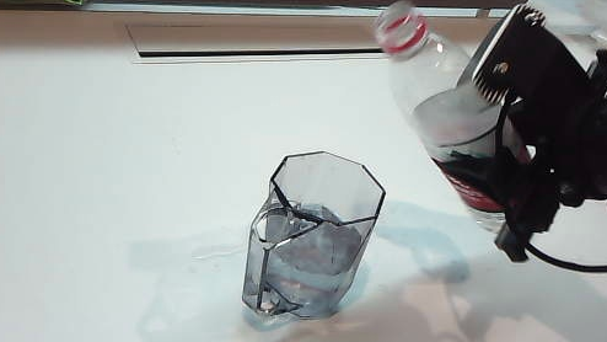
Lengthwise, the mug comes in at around 0.123 m.
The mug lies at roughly 0.354 m from the camera.
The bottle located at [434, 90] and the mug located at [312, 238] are 0.123 m apart.
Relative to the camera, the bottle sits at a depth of 0.361 m.
